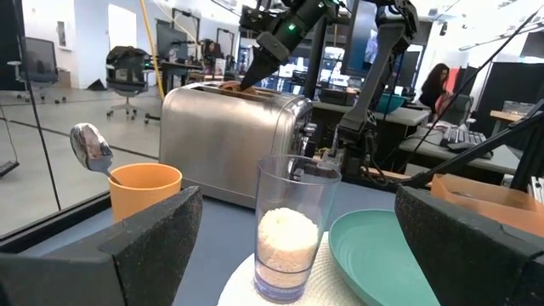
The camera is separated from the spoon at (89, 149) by 0.28 metres.
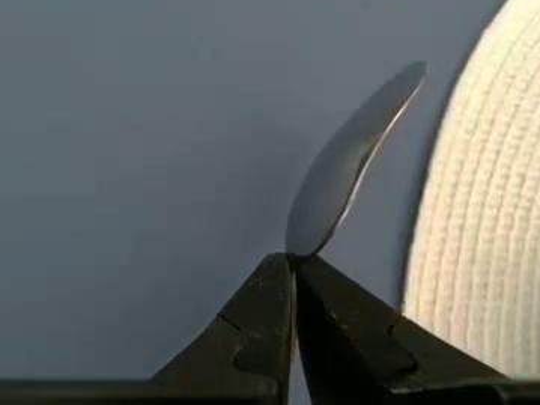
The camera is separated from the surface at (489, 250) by 0.13 metres.
